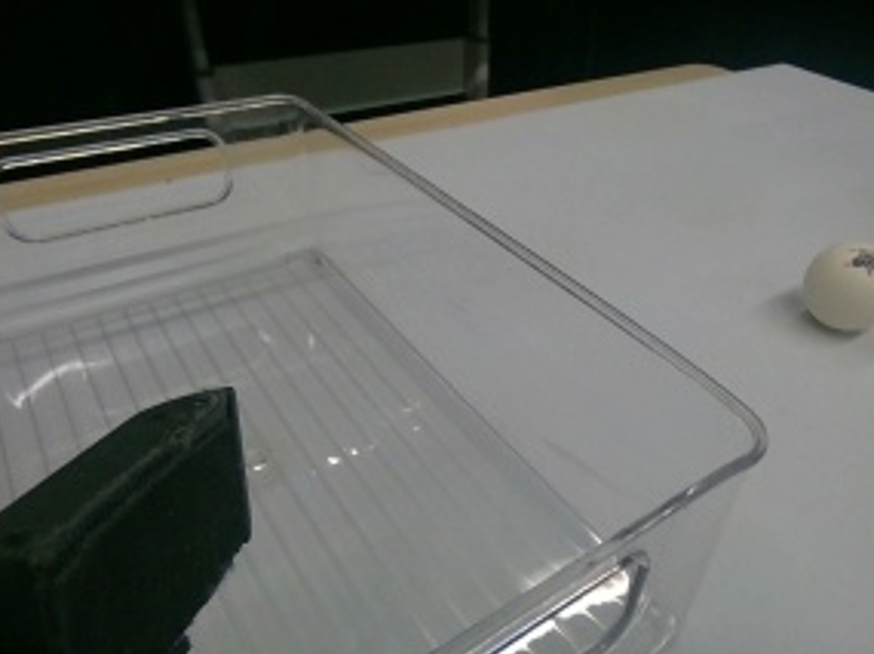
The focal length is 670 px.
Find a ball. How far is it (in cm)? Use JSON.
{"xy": [854, 287], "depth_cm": 28.6}
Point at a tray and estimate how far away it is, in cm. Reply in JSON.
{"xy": [323, 400], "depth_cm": 25.8}
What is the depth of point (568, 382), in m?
0.204
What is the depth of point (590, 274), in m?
0.345
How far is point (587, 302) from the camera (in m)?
0.177
